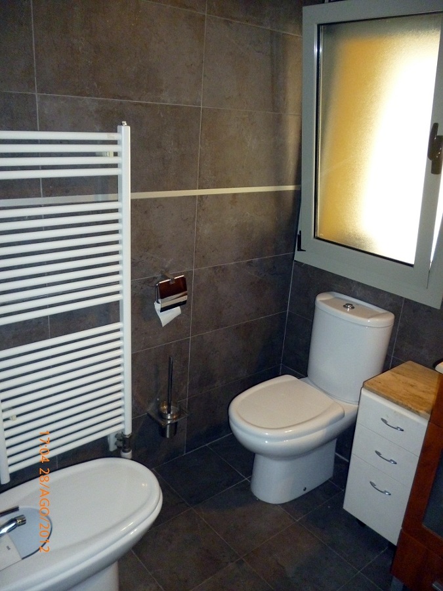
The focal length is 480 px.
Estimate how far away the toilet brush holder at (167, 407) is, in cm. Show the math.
Opposite edges: (172, 356), (166, 438)
Actual size ≈ 34.6 cm
Size in the image = √((172 - 166)² + (438 - 356)²) = 82 px
Distance = focal length · actual size / size in the image = 480 · 34.6 / 82 = 202.5 cm
